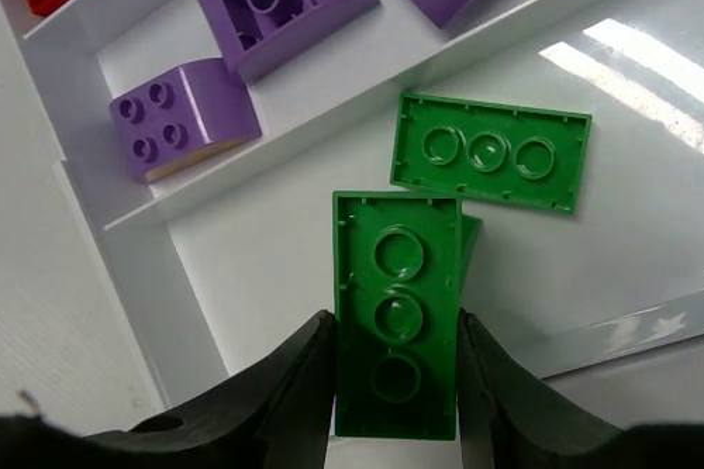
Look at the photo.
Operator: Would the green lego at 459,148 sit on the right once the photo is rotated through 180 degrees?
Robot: No
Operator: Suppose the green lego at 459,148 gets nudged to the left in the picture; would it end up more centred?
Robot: Yes
